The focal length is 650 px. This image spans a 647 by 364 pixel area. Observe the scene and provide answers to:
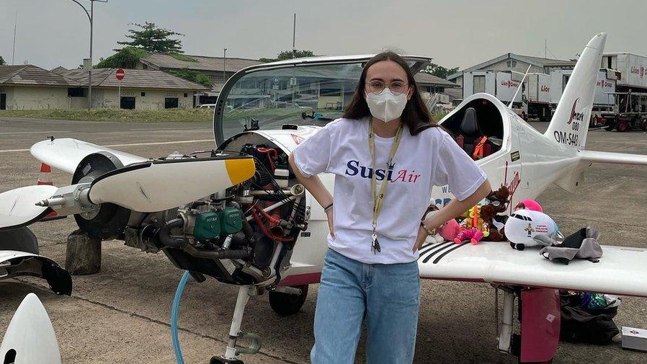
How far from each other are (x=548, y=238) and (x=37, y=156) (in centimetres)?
536

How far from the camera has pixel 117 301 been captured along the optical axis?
5236 mm

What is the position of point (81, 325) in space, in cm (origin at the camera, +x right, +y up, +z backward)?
(-174, -103, -466)

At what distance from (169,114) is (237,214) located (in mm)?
37513

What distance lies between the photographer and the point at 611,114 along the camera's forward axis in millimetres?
35511

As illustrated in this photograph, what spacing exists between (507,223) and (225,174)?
2.08 meters

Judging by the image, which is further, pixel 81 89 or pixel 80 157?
pixel 81 89

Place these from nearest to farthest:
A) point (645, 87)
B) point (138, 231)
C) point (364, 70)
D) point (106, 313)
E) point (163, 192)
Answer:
point (364, 70), point (163, 192), point (138, 231), point (106, 313), point (645, 87)

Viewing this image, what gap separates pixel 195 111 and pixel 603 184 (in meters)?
35.6

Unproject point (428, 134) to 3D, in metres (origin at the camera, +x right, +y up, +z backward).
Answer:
(0.41, 0.19, -2.53)

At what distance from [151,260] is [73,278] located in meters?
0.90

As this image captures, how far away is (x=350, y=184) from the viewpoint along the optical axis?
8.18 ft

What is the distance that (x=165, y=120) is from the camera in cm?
3479

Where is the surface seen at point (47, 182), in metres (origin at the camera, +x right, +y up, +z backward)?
(-2.94, -0.01, -6.89)

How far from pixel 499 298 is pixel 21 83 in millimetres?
50416

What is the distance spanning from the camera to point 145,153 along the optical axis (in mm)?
15512

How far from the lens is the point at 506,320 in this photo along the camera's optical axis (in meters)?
3.99

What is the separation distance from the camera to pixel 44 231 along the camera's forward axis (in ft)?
25.2

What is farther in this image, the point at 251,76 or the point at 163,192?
the point at 251,76

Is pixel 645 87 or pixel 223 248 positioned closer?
pixel 223 248

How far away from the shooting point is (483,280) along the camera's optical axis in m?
3.74

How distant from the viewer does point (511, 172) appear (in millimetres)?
5855

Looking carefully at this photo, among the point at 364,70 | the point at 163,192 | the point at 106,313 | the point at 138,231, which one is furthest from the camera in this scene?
the point at 106,313
